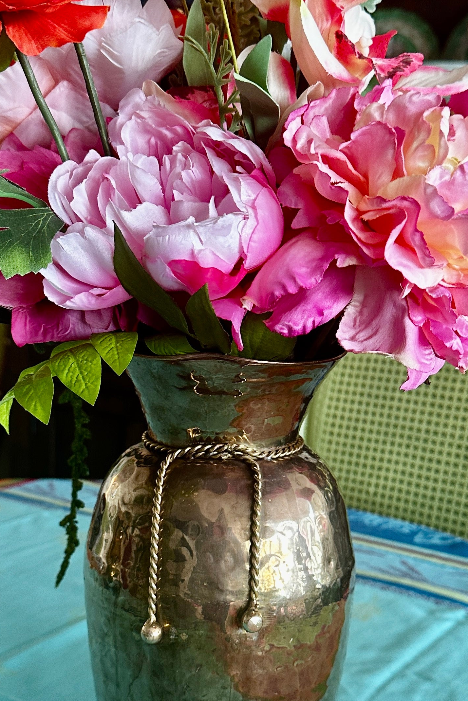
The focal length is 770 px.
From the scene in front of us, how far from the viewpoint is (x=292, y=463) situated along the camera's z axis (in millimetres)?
408

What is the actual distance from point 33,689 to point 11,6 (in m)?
0.46

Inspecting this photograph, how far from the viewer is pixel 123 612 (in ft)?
1.26

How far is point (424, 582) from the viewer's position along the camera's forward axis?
2.48 ft

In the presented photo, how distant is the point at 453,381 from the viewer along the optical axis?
107cm

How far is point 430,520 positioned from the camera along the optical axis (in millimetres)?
1061

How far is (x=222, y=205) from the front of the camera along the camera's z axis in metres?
0.32

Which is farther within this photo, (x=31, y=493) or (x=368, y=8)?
(x=31, y=493)

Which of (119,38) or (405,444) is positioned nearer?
(119,38)

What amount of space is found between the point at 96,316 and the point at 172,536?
0.37 feet

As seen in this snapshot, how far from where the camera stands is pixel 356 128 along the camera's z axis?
0.31 metres

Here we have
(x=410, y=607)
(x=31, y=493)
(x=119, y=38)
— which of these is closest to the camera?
(x=119, y=38)

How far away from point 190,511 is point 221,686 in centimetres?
8

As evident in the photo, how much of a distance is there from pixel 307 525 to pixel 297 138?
196mm

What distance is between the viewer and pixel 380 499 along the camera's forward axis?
1102 millimetres

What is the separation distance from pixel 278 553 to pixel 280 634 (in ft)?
0.12

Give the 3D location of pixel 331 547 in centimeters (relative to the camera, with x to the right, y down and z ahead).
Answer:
(5, 10, 41)

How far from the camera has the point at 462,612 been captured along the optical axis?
69 cm

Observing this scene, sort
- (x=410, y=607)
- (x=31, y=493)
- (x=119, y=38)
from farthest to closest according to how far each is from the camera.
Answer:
1. (x=31, y=493)
2. (x=410, y=607)
3. (x=119, y=38)

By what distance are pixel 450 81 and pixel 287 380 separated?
0.52ft

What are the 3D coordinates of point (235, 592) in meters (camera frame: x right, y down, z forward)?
(0.00, 0.11, 0.37)

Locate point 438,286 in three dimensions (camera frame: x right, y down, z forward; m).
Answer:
(0.08, -0.03, 0.31)

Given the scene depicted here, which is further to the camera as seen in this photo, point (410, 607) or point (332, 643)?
point (410, 607)
